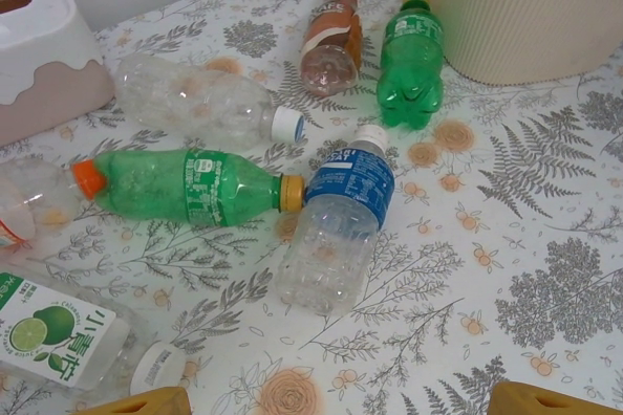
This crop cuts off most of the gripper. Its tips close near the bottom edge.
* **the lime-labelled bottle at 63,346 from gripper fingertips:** 251 millimetres
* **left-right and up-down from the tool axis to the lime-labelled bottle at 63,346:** 179 millimetres left and 99 millimetres down
